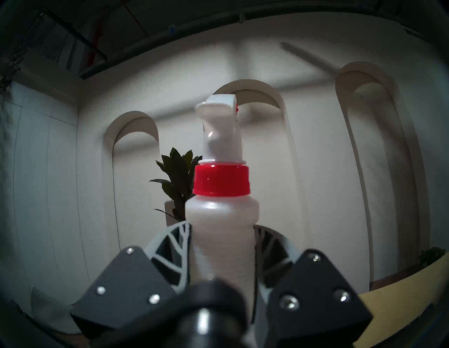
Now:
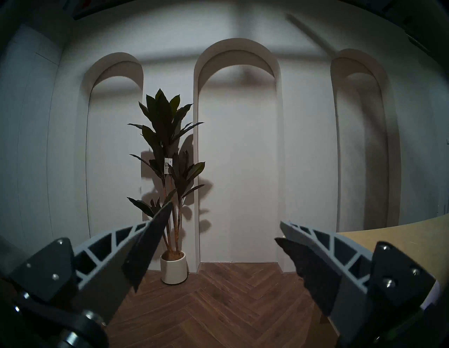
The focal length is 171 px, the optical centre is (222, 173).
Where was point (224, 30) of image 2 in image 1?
[224, 74]
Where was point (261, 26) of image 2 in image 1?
[259, 63]
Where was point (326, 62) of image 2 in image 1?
[329, 82]
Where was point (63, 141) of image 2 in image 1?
[92, 197]
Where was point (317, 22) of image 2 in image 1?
[312, 43]
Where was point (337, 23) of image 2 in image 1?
[333, 38]
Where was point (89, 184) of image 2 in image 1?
[120, 235]
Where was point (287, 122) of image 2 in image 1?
[300, 154]
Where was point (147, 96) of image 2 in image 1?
[162, 155]
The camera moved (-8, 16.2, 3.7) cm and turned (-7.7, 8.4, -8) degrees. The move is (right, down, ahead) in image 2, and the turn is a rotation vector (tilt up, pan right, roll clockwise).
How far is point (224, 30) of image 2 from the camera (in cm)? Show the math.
Match in image 1: (224, 74)
Lens distortion: too large to triangulate
Estimated depth ≈ 148.4 cm
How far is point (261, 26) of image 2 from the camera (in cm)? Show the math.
Match in image 1: (259, 63)
Lens distortion: too large to triangulate
Estimated depth ≈ 146.9 cm
